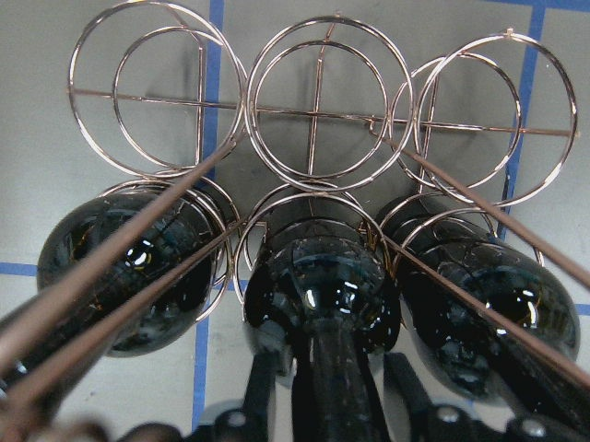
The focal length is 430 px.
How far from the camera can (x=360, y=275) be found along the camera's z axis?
17.4cm

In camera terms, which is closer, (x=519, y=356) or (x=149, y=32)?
(x=519, y=356)

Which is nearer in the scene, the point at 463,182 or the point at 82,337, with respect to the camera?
the point at 82,337

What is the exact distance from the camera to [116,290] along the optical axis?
0.514ft

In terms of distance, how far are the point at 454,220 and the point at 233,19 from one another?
8.26 inches

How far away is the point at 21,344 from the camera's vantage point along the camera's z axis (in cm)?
11.2

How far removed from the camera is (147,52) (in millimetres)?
312

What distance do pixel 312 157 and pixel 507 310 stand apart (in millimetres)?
192

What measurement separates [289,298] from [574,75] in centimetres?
29.9

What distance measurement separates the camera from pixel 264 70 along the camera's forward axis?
0.302 m

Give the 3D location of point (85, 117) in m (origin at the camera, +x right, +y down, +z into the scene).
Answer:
(-0.162, -0.076, 0.321)

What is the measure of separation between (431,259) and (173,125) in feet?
0.708

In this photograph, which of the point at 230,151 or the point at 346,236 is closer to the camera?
the point at 346,236

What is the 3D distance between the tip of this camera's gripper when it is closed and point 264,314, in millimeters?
37

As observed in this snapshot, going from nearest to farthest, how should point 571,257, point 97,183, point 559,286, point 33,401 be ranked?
point 33,401 → point 559,286 → point 97,183 → point 571,257

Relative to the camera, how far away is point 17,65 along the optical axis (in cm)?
31.2

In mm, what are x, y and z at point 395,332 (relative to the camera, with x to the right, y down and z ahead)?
(41, 50, 185)

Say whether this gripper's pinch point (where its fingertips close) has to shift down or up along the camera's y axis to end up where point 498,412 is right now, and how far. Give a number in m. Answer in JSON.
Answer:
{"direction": "down", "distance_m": 0.112}

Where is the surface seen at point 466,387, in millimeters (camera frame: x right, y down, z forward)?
(74, 75, 189)

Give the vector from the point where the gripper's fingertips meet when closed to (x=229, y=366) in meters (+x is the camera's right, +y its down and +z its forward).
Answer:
(-0.072, 0.068, 0.206)

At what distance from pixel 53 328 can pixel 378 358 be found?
4.67 inches

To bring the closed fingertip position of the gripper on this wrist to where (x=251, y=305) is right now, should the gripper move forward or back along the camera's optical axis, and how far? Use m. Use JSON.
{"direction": "forward", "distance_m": 0.027}

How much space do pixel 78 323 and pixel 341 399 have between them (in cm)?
8.1

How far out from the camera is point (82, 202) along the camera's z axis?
0.334 m

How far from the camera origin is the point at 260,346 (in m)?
0.182

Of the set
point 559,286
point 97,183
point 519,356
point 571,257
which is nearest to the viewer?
point 519,356

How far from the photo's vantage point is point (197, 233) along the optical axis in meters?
0.204
